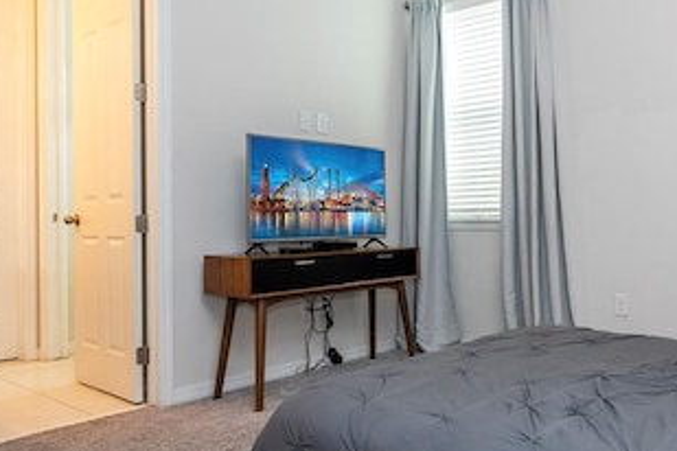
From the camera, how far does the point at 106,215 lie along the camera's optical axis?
389 cm

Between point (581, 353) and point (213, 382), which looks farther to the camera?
point (213, 382)

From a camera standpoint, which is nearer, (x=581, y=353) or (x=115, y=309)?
(x=581, y=353)

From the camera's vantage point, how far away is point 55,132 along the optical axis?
197 inches

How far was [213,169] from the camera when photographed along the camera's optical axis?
12.5 feet

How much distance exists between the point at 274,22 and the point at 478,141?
1.47 meters

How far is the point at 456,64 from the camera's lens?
4484 mm

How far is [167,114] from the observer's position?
3.61m

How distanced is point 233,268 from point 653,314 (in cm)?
226

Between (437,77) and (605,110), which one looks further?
(437,77)

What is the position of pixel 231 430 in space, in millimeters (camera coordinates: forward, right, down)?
(3143, -448, 909)

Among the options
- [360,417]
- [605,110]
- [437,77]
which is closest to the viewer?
[360,417]

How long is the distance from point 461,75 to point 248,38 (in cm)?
143

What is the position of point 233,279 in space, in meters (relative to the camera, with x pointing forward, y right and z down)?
(3.50, -0.49, 0.26)

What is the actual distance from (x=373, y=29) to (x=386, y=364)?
9.82 ft

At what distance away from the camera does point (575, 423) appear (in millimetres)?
1409

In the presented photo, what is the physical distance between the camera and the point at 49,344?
5.09m

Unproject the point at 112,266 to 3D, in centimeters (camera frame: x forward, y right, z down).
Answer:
(385, -115, 21)

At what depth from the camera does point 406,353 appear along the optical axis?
4451 millimetres

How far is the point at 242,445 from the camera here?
116 inches

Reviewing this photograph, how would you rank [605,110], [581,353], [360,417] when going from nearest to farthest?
[360,417], [581,353], [605,110]

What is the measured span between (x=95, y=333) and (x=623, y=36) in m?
3.39

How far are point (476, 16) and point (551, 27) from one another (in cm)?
62
